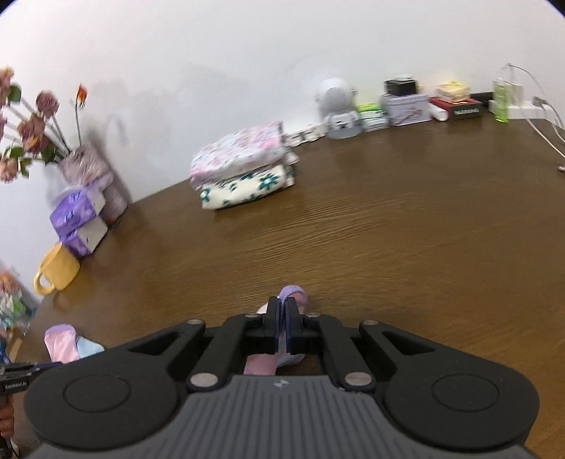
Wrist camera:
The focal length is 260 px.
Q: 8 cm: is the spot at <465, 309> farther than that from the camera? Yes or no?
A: yes
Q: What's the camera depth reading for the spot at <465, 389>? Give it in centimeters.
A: It's 4.3 cm away.
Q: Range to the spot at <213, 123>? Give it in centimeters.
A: I'd say 58.5 cm.
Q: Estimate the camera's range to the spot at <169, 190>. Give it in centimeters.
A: About 64.8 cm from the camera.
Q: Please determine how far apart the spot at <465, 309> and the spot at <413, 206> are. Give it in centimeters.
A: It comes to 15.7 cm.
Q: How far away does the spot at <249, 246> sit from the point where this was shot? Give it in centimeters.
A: 34.3 cm, roughly.
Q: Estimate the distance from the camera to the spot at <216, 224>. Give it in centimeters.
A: Maybe 41.7 cm.
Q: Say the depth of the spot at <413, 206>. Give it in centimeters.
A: About 29.9 cm from the camera.
